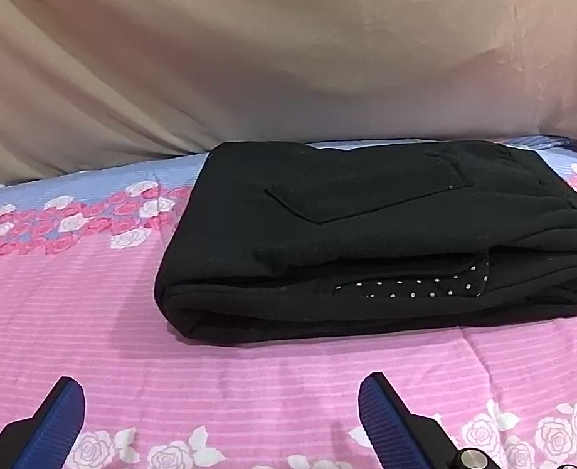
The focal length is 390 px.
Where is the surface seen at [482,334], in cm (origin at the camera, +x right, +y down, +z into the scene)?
(11.8, 5.5, 20.5)

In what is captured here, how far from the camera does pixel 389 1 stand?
0.330 metres

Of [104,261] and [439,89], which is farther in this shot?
[439,89]

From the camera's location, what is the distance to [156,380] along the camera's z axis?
0.594 feet

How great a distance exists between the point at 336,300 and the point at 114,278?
0.166 m

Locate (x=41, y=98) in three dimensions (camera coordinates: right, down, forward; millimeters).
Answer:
(-297, -182, 390)

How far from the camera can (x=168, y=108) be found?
16.74 inches

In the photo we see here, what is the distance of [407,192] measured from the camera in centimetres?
22.0

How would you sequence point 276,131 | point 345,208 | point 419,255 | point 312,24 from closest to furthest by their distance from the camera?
point 419,255 → point 345,208 → point 312,24 → point 276,131

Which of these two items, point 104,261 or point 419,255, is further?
point 104,261

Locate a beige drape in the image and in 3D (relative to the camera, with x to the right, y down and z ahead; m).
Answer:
(221, 14), at (-0.057, -0.221, 0.338)

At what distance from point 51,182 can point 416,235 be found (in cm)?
47.6

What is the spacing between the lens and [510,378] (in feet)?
0.572

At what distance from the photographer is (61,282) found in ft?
0.843

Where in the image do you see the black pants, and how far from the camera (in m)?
(391, 240), 0.185 m

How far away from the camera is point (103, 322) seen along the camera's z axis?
0.716 feet

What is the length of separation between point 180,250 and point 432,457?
0.166 meters

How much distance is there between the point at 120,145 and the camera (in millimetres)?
458

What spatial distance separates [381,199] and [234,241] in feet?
0.288
